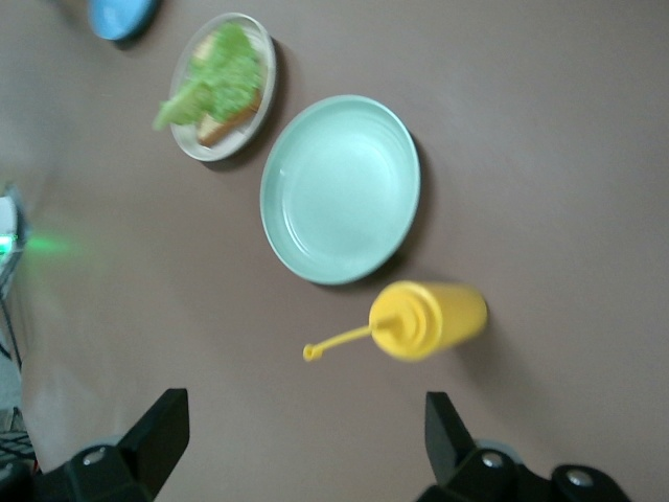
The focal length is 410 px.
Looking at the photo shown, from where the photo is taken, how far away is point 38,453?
0.788 m

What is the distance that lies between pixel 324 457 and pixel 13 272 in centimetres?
89.0

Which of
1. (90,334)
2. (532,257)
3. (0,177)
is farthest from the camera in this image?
(0,177)

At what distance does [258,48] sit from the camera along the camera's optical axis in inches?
20.29

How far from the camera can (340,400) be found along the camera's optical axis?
0.434m

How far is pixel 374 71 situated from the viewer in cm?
44.0

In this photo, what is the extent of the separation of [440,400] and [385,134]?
1.078ft

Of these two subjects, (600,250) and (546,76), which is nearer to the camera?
(600,250)

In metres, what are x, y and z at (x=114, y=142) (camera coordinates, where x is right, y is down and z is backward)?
(-0.400, -0.198, -0.721)

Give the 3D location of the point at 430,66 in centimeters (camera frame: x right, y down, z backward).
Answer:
(9.4, -18.8, -40.6)

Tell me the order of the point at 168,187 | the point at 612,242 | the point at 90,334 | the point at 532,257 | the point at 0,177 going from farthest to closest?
1. the point at 0,177
2. the point at 90,334
3. the point at 168,187
4. the point at 532,257
5. the point at 612,242

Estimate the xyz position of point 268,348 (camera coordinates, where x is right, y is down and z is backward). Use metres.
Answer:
(-0.084, 0.117, -0.493)

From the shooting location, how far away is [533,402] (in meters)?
0.332

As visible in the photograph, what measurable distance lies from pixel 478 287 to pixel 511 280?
29mm

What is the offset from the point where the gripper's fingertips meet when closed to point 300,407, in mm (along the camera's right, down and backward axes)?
(-31, 117, -297)

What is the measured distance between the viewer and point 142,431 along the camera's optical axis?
0.118 meters

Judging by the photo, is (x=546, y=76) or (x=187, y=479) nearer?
(x=546, y=76)

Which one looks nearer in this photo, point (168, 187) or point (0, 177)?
point (168, 187)

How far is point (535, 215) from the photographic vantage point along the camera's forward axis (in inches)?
13.48

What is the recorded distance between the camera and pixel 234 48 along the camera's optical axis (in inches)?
19.92

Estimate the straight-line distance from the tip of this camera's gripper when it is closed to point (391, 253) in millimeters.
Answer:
235

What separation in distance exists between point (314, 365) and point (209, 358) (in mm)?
175

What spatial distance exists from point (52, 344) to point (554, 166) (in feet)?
2.976

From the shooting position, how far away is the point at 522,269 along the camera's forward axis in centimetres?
34.5

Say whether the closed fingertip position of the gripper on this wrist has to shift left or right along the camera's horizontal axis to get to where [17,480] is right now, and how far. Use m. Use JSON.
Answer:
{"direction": "left", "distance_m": 0.066}

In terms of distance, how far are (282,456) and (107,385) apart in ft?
1.268

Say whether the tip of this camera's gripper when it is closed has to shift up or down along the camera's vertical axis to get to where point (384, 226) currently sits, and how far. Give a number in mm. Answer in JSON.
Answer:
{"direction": "up", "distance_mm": 86}
